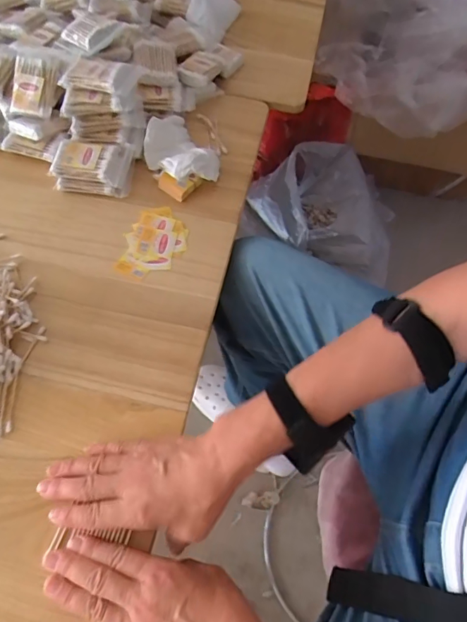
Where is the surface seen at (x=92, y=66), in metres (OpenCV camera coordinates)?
(-0.176, -0.305, 0.557)

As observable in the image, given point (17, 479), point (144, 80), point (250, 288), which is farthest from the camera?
point (144, 80)

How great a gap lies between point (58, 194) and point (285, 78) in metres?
0.40

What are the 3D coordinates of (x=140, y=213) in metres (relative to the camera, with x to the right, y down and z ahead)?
(-0.118, -0.124, 0.568)

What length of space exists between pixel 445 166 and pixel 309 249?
0.39m

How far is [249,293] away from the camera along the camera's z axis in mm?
552

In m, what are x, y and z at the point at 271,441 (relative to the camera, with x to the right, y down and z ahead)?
(0.030, 0.103, 0.351)

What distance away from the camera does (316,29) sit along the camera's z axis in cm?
74.7

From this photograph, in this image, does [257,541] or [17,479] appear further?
[257,541]

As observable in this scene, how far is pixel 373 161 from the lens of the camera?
110.5cm

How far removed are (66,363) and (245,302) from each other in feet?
0.72

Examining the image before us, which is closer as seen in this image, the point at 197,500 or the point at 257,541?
the point at 197,500

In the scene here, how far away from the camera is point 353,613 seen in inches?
15.78

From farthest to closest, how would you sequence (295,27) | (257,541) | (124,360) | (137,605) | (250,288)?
1. (257,541)
2. (295,27)
3. (250,288)
4. (124,360)
5. (137,605)

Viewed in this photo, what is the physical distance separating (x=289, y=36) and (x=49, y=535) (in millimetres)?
786

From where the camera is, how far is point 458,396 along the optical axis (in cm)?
42.0

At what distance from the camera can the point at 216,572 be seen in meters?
0.38

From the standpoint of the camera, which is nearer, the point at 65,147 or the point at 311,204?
the point at 65,147

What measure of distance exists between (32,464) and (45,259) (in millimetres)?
237

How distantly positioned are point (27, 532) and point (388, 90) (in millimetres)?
913

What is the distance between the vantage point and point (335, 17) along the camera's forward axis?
3.295 ft

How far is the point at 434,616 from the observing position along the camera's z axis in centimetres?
32.9

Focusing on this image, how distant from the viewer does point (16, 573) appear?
1.262 ft
